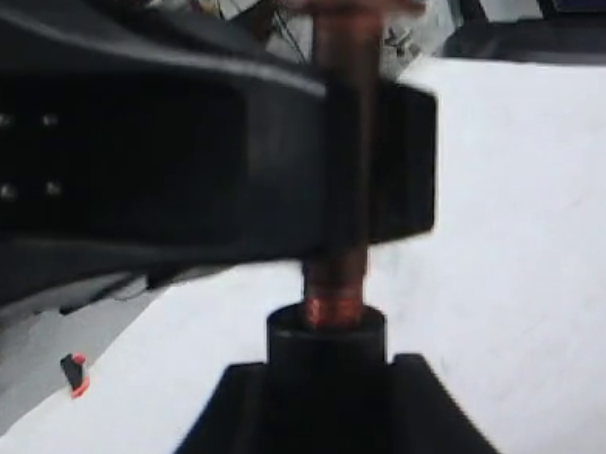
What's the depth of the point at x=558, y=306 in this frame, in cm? Close to 45.4 cm.
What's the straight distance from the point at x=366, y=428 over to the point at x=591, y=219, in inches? That's roughly 16.8 in.
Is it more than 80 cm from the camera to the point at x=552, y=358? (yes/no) no
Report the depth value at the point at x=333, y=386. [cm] Somewhere near 10.4 cm.
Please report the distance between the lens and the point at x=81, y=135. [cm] I'd estimate 12.7 cm.
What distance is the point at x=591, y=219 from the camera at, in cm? Depth: 49.1 cm.
